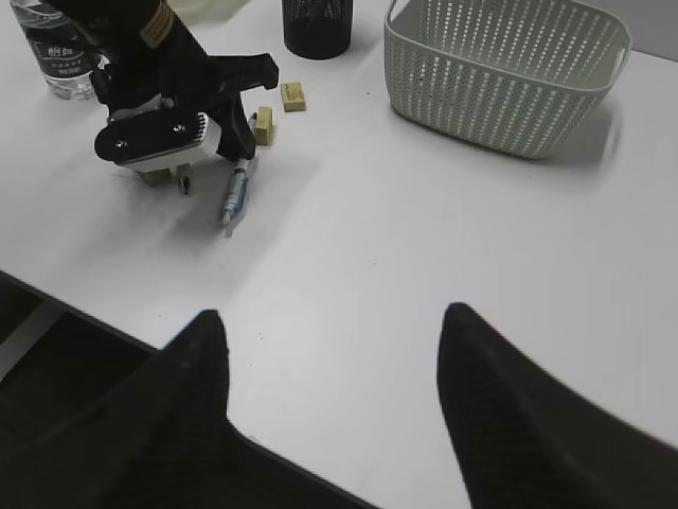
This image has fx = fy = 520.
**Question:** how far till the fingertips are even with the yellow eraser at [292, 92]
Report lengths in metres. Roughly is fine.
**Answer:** 0.44 metres

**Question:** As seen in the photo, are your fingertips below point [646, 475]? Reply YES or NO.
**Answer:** NO

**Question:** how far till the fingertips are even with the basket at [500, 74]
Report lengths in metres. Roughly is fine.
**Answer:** 0.34 metres

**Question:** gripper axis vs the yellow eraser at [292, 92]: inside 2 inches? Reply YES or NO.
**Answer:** YES

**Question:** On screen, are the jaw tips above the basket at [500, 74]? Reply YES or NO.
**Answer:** NO

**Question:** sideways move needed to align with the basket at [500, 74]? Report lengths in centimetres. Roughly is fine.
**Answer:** 14 centimetres to the right

